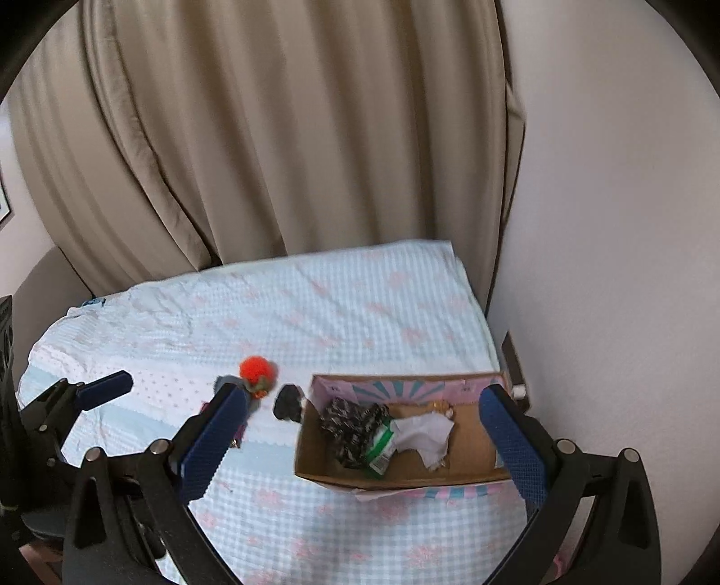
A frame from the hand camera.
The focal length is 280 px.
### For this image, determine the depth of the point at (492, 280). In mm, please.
Roughly 916 millimeters.

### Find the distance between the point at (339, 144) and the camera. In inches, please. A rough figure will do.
Roughly 25 inches.

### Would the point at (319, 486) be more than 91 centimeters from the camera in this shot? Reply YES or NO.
NO

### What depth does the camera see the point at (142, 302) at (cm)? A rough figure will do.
Depth: 88 centimeters.

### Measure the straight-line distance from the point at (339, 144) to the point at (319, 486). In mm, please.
780 millimeters

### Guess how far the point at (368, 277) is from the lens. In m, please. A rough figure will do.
It's about 0.72 meters away.

